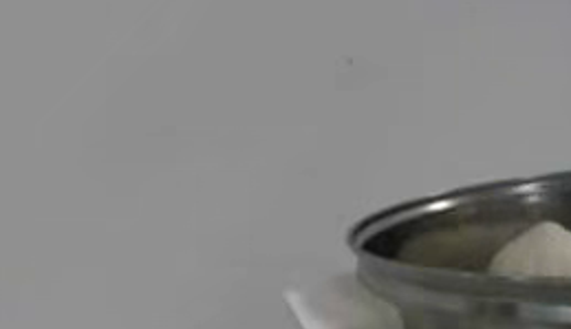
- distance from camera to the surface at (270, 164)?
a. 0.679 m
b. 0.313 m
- a
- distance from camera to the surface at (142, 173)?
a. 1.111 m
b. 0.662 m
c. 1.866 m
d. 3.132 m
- b
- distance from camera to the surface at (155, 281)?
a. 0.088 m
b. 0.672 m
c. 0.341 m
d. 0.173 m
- b
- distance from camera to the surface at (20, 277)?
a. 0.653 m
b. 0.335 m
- a
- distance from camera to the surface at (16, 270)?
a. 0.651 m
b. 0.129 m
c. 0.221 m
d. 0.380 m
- a
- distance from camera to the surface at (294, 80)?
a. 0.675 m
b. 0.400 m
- a
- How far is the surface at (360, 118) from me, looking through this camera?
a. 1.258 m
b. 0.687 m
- b
